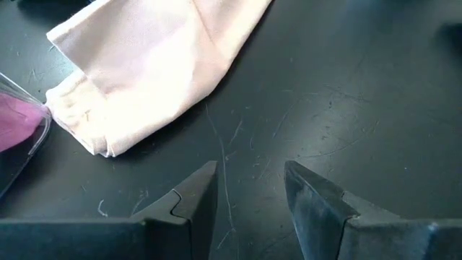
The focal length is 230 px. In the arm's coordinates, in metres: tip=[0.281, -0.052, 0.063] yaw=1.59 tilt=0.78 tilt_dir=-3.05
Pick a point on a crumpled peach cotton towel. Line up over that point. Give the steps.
Crumpled peach cotton towel: at (151, 65)
Going straight down, the gripper lands at: (253, 198)
Error right in the picture ≈ -0.082 m
Error up in the picture ≈ 0.105 m
Picture right, in the arm's axes = (cos(yaw), sin(yaw)) = (cos(1.59), sin(1.59)) = (-0.019, 1.000)
Picture up, in the arm's axes = (-sin(yaw), cos(yaw)) = (-1.000, -0.019)
Move = error right · picture right + error up · picture up = -0.082 · (-0.019, 1.000) + 0.105 · (-1.000, -0.019) = (-0.103, -0.084) m
Target = tip + move = (0.281, -0.052) + (-0.103, -0.084) = (0.178, -0.136) m
Distance to move = √((-0.103)² + (-0.084)²) = 0.133 m
Lined up before the move (within 0.02 m)? 0.133 ≥ 0.02, so no
